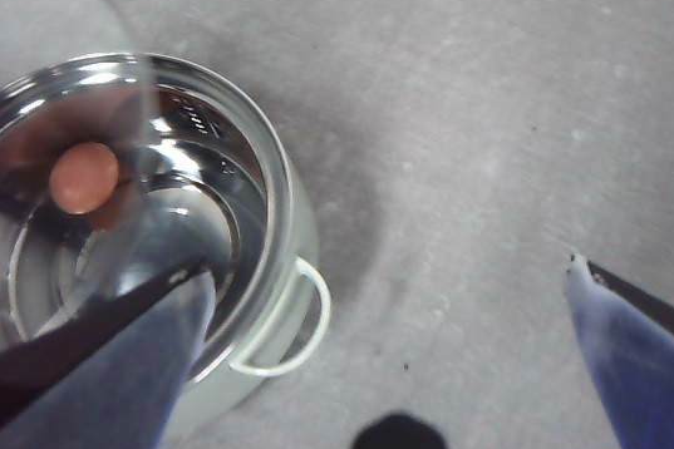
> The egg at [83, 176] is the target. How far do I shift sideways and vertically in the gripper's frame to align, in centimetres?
left by 21.9cm, then down by 8.6cm
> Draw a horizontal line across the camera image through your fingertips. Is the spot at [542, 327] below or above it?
below
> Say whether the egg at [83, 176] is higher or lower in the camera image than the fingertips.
higher
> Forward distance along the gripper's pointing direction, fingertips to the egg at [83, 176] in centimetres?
26.0cm
